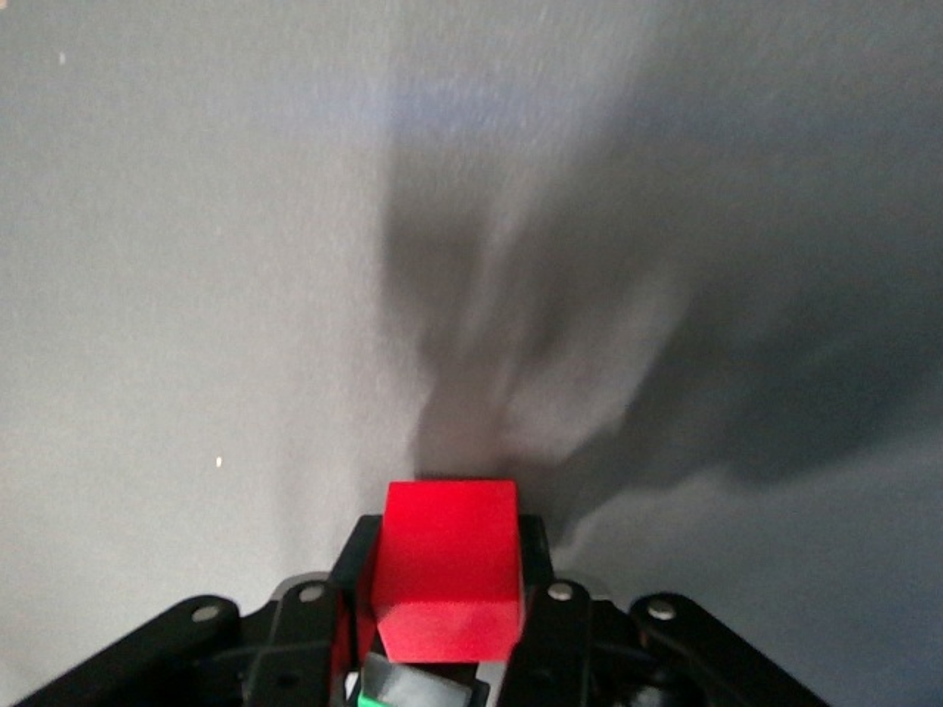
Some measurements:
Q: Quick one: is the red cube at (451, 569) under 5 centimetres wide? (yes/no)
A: yes
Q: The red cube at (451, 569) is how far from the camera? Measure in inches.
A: About 5.3 inches.
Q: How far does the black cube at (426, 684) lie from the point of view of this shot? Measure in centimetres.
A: Maybe 15.1 centimetres.
